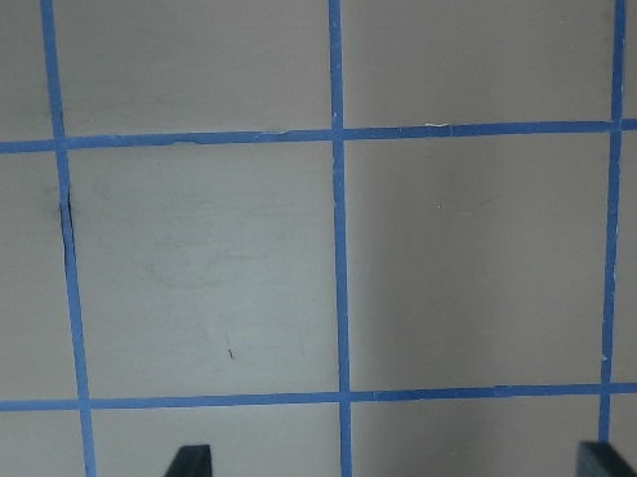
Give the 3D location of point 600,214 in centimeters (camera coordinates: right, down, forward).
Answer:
(24.7, -2.1, 51.3)

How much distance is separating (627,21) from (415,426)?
39.9 cm

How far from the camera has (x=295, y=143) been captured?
20.38 inches

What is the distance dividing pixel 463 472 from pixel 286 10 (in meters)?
0.444

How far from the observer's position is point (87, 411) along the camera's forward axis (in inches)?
22.10

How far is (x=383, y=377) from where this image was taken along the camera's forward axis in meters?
0.543

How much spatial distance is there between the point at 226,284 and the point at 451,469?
0.272 m

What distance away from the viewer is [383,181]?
1.701 ft

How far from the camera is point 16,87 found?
0.522m

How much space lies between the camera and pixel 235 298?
0.540 metres

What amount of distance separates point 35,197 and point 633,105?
20.67 inches

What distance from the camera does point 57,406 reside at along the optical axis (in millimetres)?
562

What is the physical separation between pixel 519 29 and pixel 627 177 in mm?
159

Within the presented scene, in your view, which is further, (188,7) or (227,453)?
(227,453)

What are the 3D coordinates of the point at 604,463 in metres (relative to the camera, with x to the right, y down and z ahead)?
(0.063, 0.050, 0.129)

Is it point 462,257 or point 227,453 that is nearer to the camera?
point 462,257

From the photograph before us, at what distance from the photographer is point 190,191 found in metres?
0.528

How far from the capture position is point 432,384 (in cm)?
54.2

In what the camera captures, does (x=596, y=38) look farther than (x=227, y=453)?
No

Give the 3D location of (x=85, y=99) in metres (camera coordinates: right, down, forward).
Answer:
(-0.199, -0.119, 0.521)

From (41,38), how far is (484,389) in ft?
1.622
